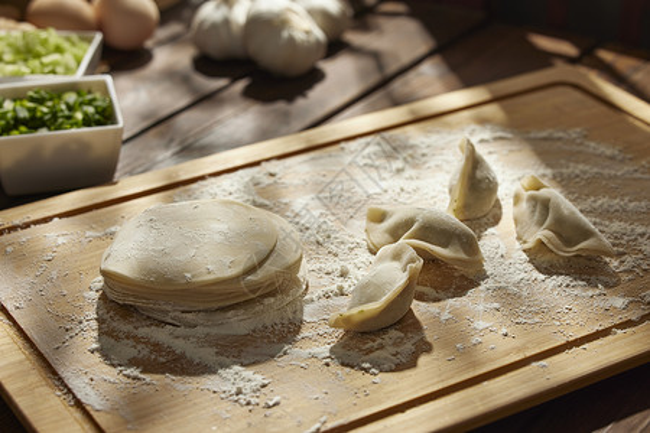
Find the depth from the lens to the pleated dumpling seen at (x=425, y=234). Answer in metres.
I'd estimate 0.593 m.
